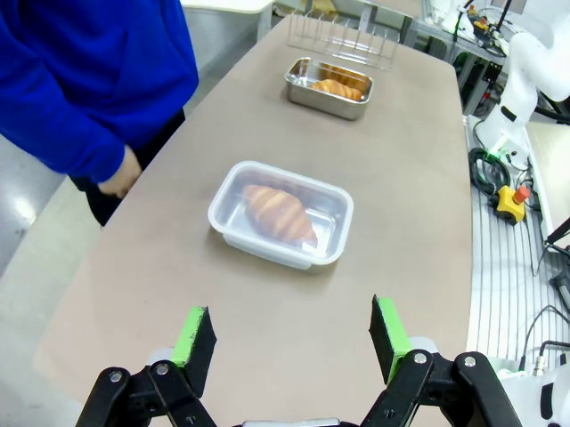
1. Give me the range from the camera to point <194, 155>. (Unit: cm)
About 56.7cm.
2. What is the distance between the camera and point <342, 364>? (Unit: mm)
About 393mm.
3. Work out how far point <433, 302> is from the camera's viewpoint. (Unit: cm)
About 45.3cm.
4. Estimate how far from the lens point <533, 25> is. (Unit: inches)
About 71.7in.
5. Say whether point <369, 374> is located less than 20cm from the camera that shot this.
No.
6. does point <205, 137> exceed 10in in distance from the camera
Yes.
